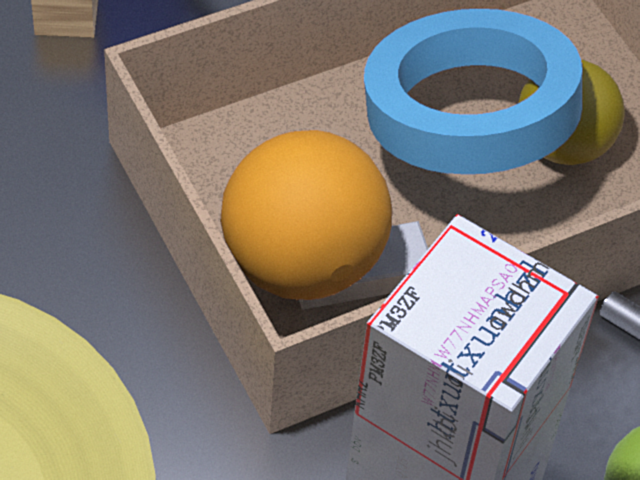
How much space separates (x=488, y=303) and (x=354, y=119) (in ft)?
1.045

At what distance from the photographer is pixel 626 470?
887 mm

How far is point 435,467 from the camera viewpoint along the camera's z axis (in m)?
0.792

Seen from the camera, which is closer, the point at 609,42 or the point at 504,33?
the point at 504,33

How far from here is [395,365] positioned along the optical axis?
75.6 centimetres

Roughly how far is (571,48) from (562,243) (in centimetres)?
11.5

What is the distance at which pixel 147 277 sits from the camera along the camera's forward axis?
99.1cm

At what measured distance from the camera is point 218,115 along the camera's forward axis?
1.052 meters

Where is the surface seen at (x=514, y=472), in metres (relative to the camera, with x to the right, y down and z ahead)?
(0.081, 0.097, 0.805)

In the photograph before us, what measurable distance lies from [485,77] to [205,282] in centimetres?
22.5

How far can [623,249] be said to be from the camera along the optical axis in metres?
0.965

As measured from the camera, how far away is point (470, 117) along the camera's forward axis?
0.949 m

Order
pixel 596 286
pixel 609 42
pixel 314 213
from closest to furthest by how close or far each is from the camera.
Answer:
pixel 314 213 < pixel 596 286 < pixel 609 42

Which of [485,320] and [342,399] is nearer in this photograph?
[485,320]

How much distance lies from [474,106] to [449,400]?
0.347m

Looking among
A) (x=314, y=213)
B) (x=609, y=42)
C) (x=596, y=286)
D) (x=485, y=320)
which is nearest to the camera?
(x=485, y=320)

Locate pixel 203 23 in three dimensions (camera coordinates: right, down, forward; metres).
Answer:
(-0.060, -0.112, 0.995)

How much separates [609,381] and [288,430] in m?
0.165

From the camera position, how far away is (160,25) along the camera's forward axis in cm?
109.2

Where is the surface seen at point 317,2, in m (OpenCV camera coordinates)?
(-0.001, -0.126, 1.024)

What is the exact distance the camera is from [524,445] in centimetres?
79.1

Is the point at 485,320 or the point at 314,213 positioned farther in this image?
the point at 314,213

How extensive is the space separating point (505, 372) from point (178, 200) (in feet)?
0.864
